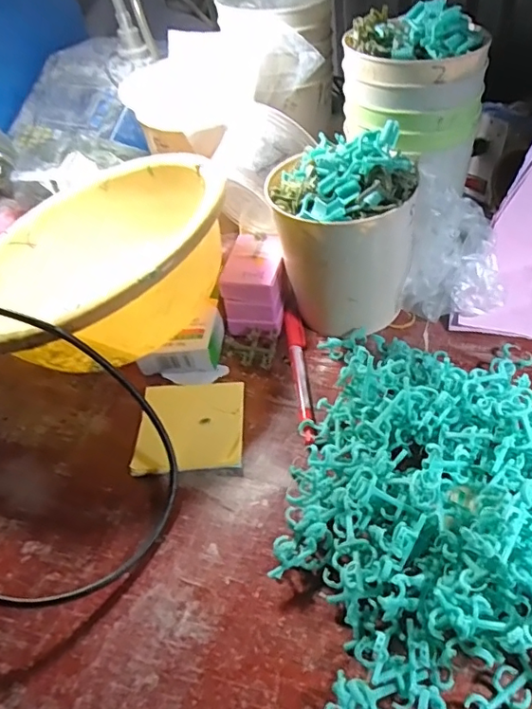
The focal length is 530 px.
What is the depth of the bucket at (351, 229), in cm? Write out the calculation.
Edges: (341, 135), (341, 337)
Real size across the line of sight ≈ 15.9 cm
Apparent size = 337 - 135 = 202 px
Distance from the camera = focal length * real size / apparent size = 530 * 15.9 / 202 = 41.7 cm
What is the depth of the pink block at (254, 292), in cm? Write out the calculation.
Edges: (246, 233), (246, 334)
Real size across the line of sight ≈ 8.6 cm
Apparent size = 334 - 233 = 101 px
Distance from the camera = focal length * real size / apparent size = 530 * 8.6 / 101 = 45.1 cm
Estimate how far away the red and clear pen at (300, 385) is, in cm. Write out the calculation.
Edges: (291, 310), (311, 443)
Real size across the line of sight ≈ 10.6 cm
Apparent size = sqrt((311 - 291)^2 + (443 - 310)^2) = 134 px
Distance from the camera = focal length * real size / apparent size = 530 * 10.6 / 134 = 41.9 cm
